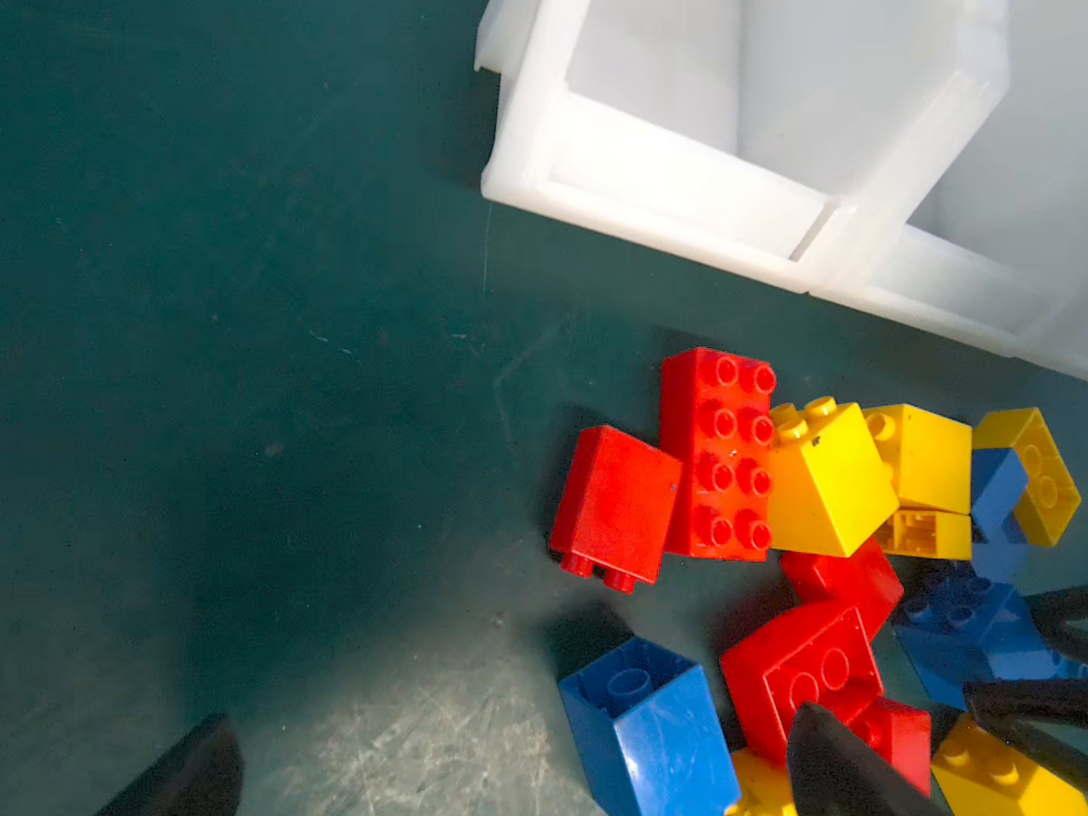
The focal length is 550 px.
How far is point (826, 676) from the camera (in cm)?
18.8
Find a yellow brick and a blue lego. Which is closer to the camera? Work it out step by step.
Yellow brick: pixel (831, 498), depth: about 17.8 cm
Blue lego: pixel (641, 706), depth: about 14.7 cm
Compare the depths: 14.7 < 17.8
Closer: blue lego
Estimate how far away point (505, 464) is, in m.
0.169
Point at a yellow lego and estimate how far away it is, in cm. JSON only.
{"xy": [1011, 430], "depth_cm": 23.8}
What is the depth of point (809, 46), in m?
0.188
